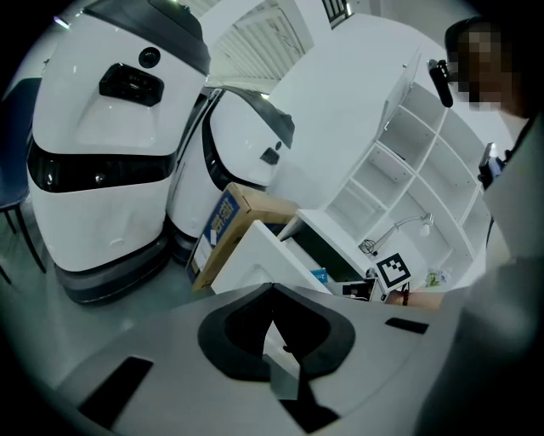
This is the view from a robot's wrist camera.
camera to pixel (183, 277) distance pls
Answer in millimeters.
about 670 mm

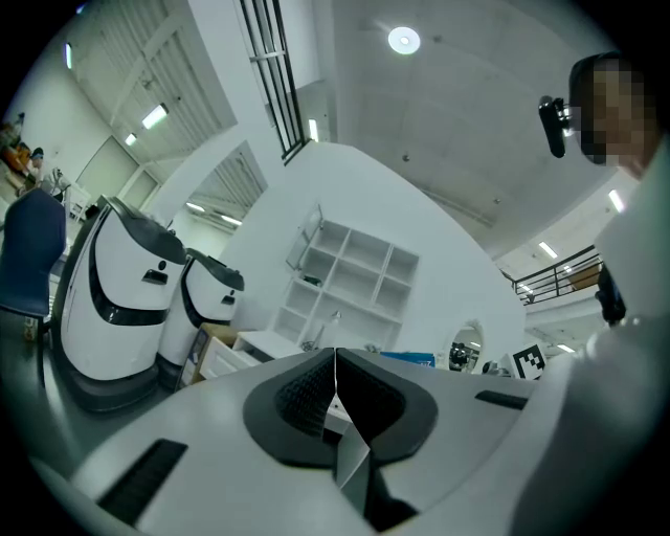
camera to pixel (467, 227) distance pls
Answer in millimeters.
about 4033 mm

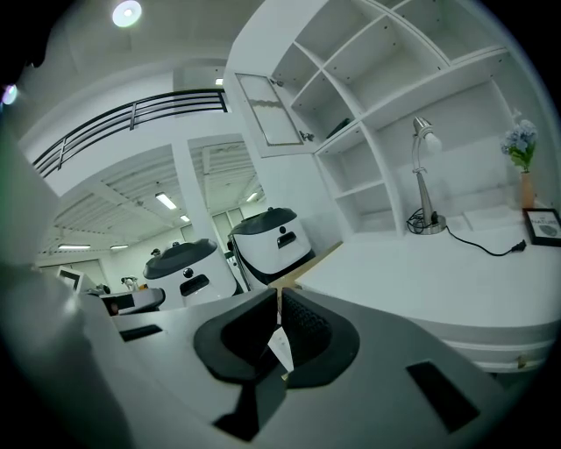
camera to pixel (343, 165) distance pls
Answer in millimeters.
about 716 mm

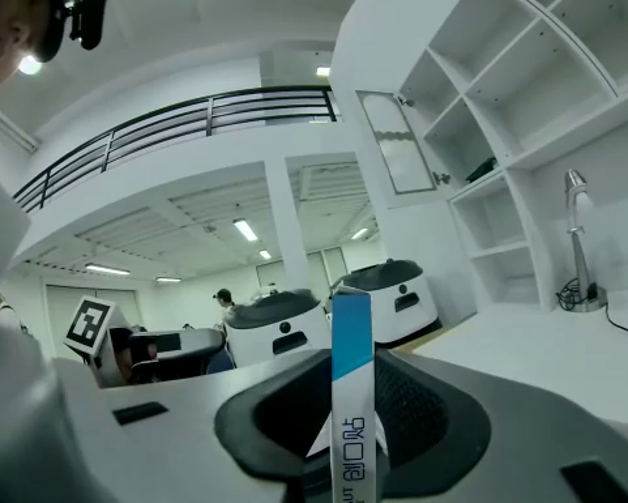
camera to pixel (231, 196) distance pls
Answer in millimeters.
about 2850 mm

